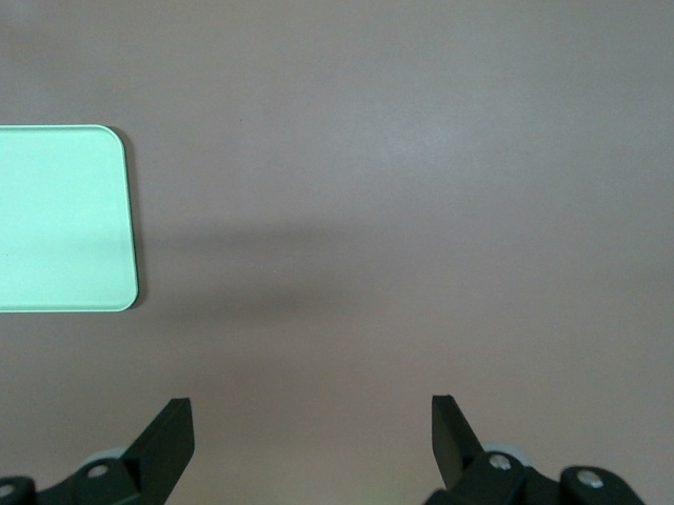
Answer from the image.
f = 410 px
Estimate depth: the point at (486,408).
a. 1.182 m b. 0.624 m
b. 0.624 m
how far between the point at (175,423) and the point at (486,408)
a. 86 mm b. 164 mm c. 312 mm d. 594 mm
d. 594 mm
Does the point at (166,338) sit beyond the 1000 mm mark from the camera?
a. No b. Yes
a. No
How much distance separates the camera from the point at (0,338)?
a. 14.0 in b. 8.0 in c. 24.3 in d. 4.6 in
c. 24.3 in
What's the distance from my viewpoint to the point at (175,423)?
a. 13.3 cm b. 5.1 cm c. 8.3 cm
a. 13.3 cm
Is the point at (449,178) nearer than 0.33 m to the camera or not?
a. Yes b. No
b. No
